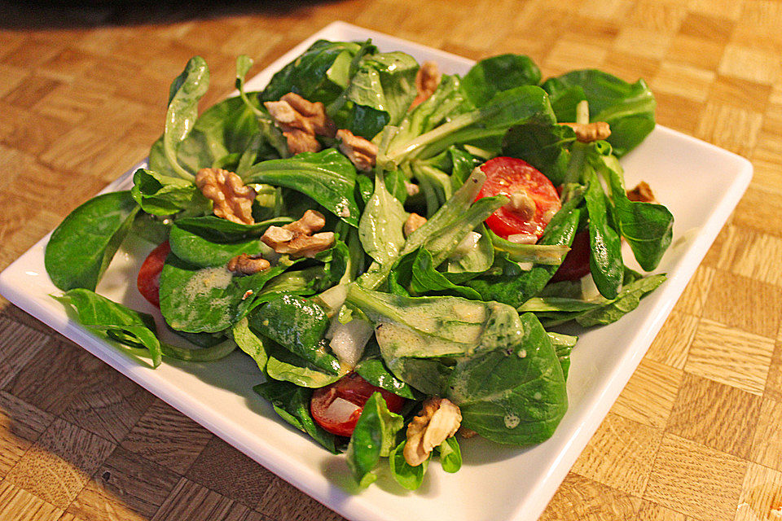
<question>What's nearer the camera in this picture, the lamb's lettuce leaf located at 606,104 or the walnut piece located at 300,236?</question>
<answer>the walnut piece</answer>
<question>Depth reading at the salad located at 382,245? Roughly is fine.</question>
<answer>about 27 centimeters</answer>
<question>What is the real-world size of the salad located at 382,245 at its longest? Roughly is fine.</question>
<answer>about 19 centimeters</answer>
